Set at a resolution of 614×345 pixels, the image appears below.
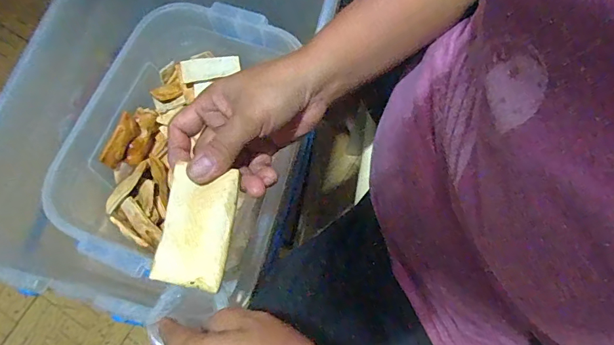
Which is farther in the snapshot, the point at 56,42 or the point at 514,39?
the point at 56,42

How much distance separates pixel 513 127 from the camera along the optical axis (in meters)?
0.209

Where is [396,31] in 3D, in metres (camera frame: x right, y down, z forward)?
(0.069, -0.108, 0.320)

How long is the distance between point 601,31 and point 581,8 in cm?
1.6

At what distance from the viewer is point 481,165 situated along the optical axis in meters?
0.239

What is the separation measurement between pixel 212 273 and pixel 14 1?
4.629 feet

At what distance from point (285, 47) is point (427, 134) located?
30.7 cm

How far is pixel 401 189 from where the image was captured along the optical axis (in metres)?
0.343

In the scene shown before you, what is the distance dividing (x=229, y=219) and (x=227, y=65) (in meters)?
0.354

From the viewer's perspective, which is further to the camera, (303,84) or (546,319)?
(303,84)

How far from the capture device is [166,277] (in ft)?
0.919

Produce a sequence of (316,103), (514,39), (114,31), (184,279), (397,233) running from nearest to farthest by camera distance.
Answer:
(514,39) < (184,279) < (316,103) < (397,233) < (114,31)

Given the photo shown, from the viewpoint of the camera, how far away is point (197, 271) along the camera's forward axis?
279 millimetres

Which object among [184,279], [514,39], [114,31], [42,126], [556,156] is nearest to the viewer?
[556,156]

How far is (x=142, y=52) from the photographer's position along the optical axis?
0.574 m

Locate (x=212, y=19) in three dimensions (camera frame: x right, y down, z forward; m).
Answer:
(-0.127, -0.205, 0.560)

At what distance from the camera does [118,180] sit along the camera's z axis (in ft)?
1.939

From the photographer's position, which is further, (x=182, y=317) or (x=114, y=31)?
(x=114, y=31)

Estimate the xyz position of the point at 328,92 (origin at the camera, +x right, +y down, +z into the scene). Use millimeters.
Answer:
(16, -60, 314)

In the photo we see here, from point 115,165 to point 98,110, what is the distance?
0.076 m

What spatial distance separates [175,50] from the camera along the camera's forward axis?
607 mm

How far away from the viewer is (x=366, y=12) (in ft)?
1.047

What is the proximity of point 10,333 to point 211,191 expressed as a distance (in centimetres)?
86.2
